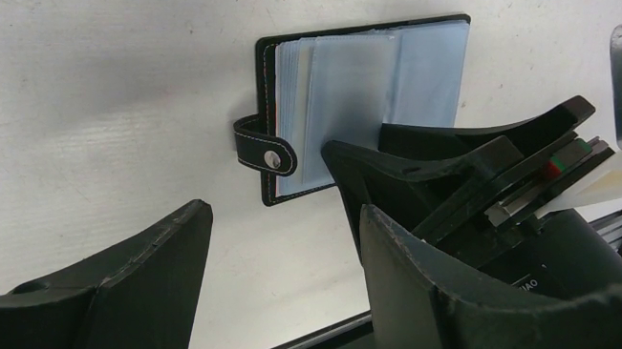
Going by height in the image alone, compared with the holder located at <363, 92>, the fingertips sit lower.
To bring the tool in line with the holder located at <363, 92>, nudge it right.
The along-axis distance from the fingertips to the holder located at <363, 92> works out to 11.1 centimetres.
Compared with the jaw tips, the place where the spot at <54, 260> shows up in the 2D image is lower.
